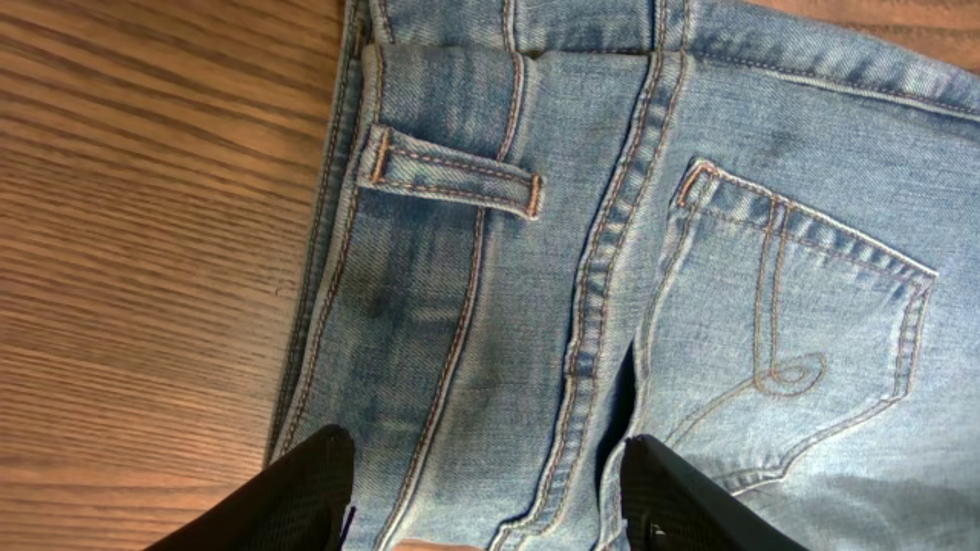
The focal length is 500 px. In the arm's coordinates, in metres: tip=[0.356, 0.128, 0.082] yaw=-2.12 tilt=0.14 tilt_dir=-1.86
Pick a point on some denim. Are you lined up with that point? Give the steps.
Denim: pixel (651, 185)
Spot straight below the gripper: (469, 352)
Offset right in the picture ~ 0.053 m
Offset up in the picture ~ 0.037 m
Picture right, in the arm's axes = (cos(yaw), sin(yaw)) = (cos(-2.12), sin(-2.12)) = (-0.522, -0.853)
Picture up, in the arm's axes = (-sin(yaw), cos(yaw)) = (0.853, -0.522)
Move = offset right * picture right + offset up * picture up = 0.053 * (-0.522, -0.853) + 0.037 * (0.853, -0.522) = (0.004, -0.065) m
Goal = tip + move = (0.356, 0.128) + (0.004, -0.065) = (0.360, 0.063) m
Length of the move = sqrt(0.004**2 + (-0.065)**2) = 0.065 m
Lined up (within 0.02 m)? 0.065 >= 0.02, so no
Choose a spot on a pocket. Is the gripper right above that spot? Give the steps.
Pocket: pixel (784, 335)
Spot straight below the gripper: (469, 352)
Offset right in the picture ~ 0.120 m
Offset up in the picture ~ -0.025 m, ignoring height (the point only appears above the landing spot because of the viewpoint)
Picture right, in the arm's axes = (cos(yaw), sin(yaw)) = (cos(-2.12), sin(-2.12)) = (-0.522, -0.853)
Picture up, in the arm's axes = (-sin(yaw), cos(yaw)) = (0.853, -0.522)
Move = offset right * picture right + offset up * picture up = 0.120 * (-0.522, -0.853) + (-0.025) * (0.853, -0.522) = (-0.084, -0.089) m
Goal = tip + move = (0.356, 0.128) + (-0.084, -0.089) = (0.272, 0.039) m
Length of the move = sqrt((-0.084)**2 + (-0.089)**2) = 0.122 m
Lined up (within 0.02 m)? 0.122 >= 0.02, so no
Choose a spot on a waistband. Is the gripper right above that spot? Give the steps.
Waistband: pixel (726, 31)
Spot straight below the gripper: (469, 352)
Offset right in the picture ~ 0.080 m
Offset up in the picture ~ 0.076 m
Picture right, in the arm's axes = (cos(yaw), sin(yaw)) = (cos(-2.12), sin(-2.12)) = (-0.522, -0.853)
Picture up, in the arm's axes = (-sin(yaw), cos(yaw)) = (0.853, -0.522)
Move = offset right * picture right + offset up * picture up = 0.080 * (-0.522, -0.853) + 0.076 * (0.853, -0.522) = (0.023, -0.108) m
Goal = tip + move = (0.356, 0.128) + (0.023, -0.108) = (0.379, 0.020) m
Length of the move = sqrt(0.023**2 + (-0.108)**2) = 0.110 m
Lined up (within 0.02 m)? 0.110 >= 0.02, so no
